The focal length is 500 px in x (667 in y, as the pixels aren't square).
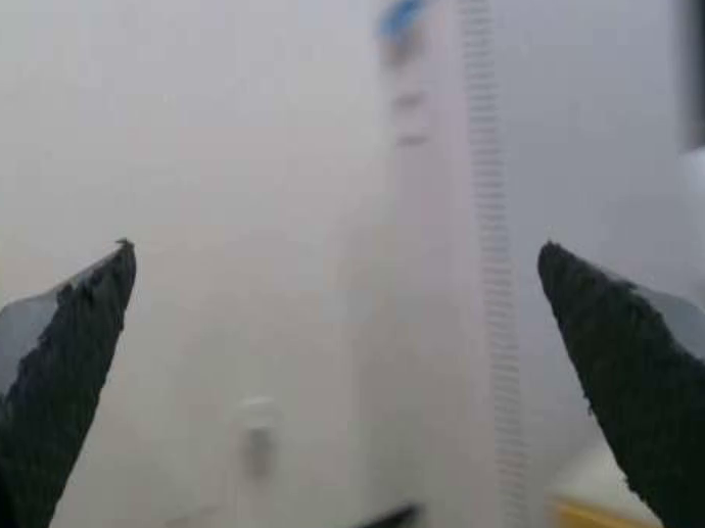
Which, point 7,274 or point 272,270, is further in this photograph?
point 272,270

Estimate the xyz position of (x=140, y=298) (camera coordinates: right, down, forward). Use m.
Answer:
(-0.498, 0.062, 1.124)

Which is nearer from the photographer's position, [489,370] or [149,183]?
[489,370]

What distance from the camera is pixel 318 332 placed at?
137.5 centimetres

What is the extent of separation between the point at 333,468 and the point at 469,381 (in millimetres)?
603

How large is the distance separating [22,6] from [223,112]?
48.3cm

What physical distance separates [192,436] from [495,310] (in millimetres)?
765

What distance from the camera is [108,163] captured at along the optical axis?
1128 mm

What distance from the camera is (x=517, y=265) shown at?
867 mm

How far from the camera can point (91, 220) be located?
110.7cm

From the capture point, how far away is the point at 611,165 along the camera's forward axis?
0.956 metres

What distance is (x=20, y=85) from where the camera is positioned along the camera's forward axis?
41.05 inches

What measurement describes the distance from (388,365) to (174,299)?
0.636m

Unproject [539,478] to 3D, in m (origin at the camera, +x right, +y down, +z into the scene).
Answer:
(0.318, 0.277, 0.889)

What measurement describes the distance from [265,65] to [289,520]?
0.916m

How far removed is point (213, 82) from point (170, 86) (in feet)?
0.361

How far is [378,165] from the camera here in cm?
145.6

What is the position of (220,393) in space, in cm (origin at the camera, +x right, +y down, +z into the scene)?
(-33.7, 24.8, 123.6)

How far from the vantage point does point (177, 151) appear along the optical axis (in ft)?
3.958

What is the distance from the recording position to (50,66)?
107.2 cm

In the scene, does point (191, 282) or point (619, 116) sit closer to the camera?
point (619, 116)
